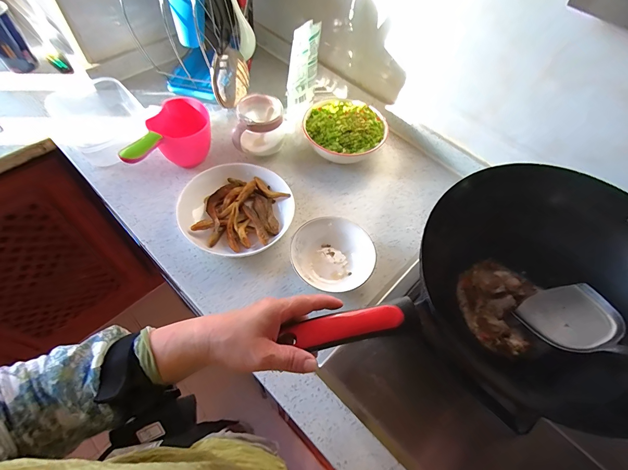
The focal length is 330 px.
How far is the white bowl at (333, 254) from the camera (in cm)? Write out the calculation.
Edges: (290, 254), (376, 254)
Physical size ≈ 14.3 cm
Size in the image = 376 − 290 = 86 px
Distance = focal length × physical size ÷ size in the image = 330 × 14.3 ÷ 86 = 54.9 cm
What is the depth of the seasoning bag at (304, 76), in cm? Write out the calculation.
Edges: (308, 20), (296, 120)
Physical size ≈ 21.1 cm
Size in the image = √((308 − 296)² + (120 − 20)²) = 101 px
Distance = focal length × physical size ÷ size in the image = 330 × 21.1 ÷ 101 = 68.9 cm
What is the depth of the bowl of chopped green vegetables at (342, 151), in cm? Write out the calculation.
Edges: (302, 131), (388, 131)
Physical size ≈ 18.0 cm
Size in the image = 388 − 302 = 86 px
Distance = focal length × physical size ÷ size in the image = 330 × 18.0 ÷ 86 = 69.1 cm
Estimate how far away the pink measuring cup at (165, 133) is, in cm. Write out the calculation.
Edges: (118, 152), (208, 152)
Physical size ≈ 16.9 cm
Size in the image = 208 − 118 = 90 px
Distance = focal length × physical size ÷ size in the image = 330 × 16.9 ÷ 90 = 62.0 cm
